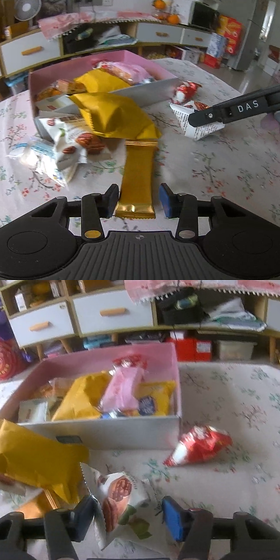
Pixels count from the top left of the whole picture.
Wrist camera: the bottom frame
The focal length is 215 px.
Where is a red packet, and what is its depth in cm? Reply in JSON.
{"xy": [201, 444], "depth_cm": 19.6}
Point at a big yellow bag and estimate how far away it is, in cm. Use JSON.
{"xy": [27, 455], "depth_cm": 18.6}
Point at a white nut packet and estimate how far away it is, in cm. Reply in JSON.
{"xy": [123, 505], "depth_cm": 11.8}
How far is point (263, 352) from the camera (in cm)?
96.2
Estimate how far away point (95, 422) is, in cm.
21.5
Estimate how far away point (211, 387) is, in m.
0.30
